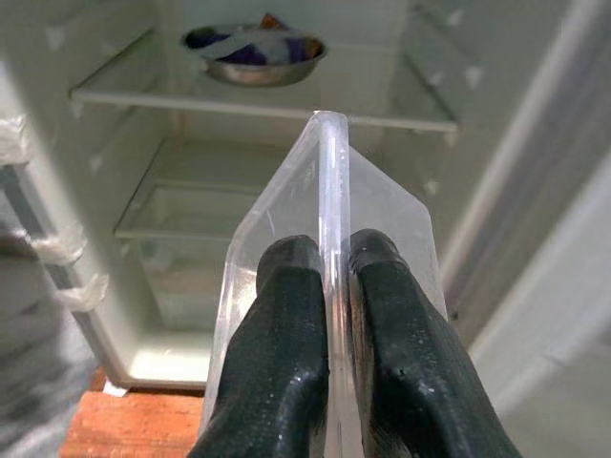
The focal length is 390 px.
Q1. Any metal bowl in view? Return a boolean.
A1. True

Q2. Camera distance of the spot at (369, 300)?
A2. 0.068m.

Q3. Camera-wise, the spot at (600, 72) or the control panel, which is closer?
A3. No control panel visible.

